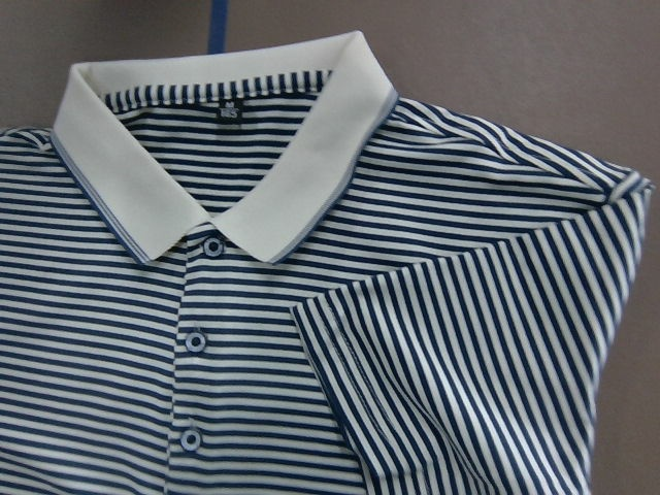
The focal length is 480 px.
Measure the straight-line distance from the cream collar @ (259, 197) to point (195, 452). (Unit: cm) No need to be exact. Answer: Approx. 13 centimeters
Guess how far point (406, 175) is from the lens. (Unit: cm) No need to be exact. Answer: Approx. 25 centimeters
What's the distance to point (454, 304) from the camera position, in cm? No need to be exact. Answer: Approx. 24 centimeters
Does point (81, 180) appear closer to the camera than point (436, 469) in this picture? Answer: Nope
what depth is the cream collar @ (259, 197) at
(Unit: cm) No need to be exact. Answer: Approx. 25 centimeters
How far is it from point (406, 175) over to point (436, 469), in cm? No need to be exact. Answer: Approx. 14 centimeters
